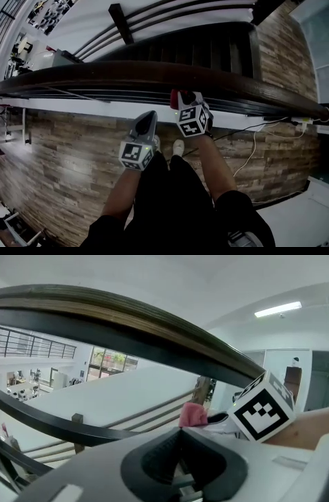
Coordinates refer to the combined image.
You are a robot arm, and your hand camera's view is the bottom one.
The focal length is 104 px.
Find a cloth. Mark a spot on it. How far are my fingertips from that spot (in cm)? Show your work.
Where the fingertips would meet: at (186, 426), depth ≈ 11.0 cm
Cloth: at (192, 415), depth ≈ 21.6 cm
Ahead = object depth − fingertip depth = 21.6 − 11.0 = 10.6 cm
Right of the fingertips ≈ 1.9 cm
Down from the fingertips ≈ 2.6 cm
Total distance = √(ahead² + right² + down²) = √(10.6² + 1.9² + 2.6²) = 11.1 cm
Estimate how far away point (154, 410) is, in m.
1.542
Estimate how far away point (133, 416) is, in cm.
141.0
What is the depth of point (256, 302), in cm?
94.3
